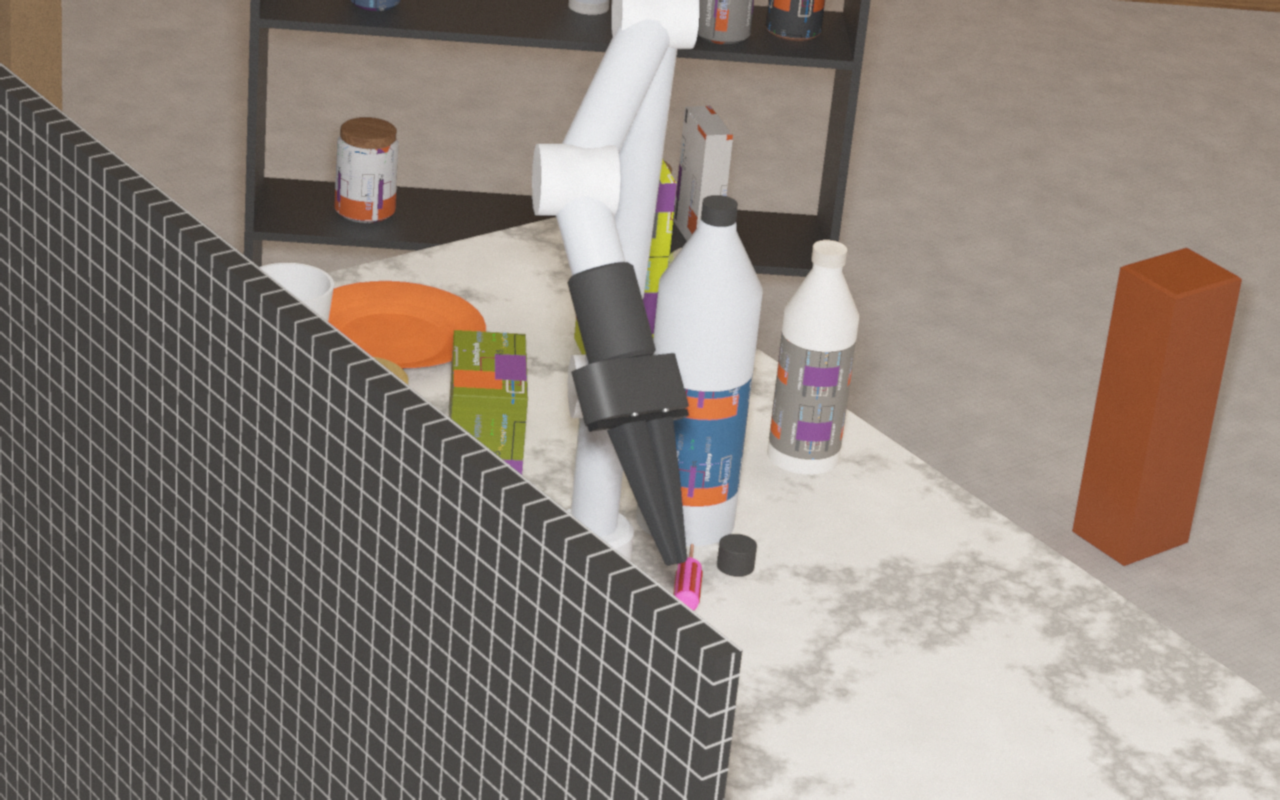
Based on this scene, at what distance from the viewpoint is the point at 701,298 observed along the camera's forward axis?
2543mm

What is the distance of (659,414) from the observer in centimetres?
224.4

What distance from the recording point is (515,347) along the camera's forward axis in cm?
277.3

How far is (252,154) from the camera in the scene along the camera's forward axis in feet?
13.030

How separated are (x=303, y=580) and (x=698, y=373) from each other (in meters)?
0.527

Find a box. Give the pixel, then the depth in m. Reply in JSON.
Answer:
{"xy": [491, 391], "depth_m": 2.698}

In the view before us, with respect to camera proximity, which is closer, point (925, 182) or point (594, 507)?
point (594, 507)

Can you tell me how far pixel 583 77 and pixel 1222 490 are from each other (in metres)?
1.584

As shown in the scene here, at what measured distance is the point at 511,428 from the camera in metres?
2.706

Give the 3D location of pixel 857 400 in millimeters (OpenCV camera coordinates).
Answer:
(316, 1, 4421)

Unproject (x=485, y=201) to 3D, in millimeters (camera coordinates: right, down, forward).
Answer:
(-211, -272, 4168)

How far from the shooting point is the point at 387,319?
296.6 centimetres

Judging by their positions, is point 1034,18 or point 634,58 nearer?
point 634,58

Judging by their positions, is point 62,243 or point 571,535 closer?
point 571,535

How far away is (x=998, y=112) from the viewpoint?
212.37 inches

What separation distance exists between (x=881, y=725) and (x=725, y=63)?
316.1 centimetres

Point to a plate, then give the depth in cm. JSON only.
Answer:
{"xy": [402, 320], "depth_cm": 296.7}

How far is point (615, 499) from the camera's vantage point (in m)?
2.580

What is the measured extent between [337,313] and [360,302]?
3.2 centimetres
